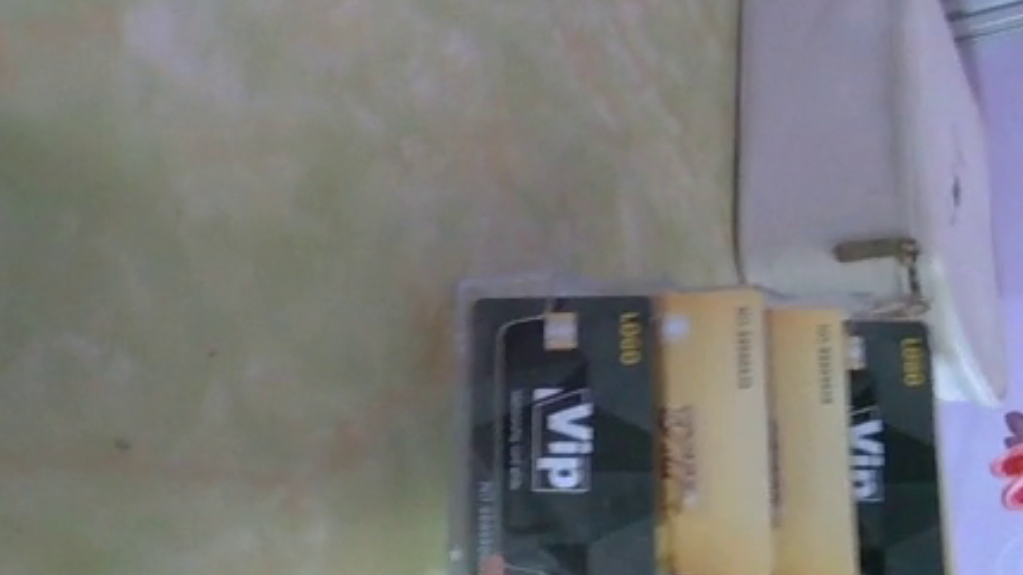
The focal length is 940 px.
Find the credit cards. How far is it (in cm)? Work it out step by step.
Pixel: (695, 456)
Opposite edges: (664, 438), (769, 435)
Size in the image = √((769 − 664)² + (438 − 435)²) = 105 px
True size ≈ 3.1 cm
Depth = focal length × true size / size in the image = 940 × 3.1 / 105 = 27.8 cm
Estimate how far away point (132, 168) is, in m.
0.198
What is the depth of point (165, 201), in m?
0.204
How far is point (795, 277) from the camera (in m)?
0.478
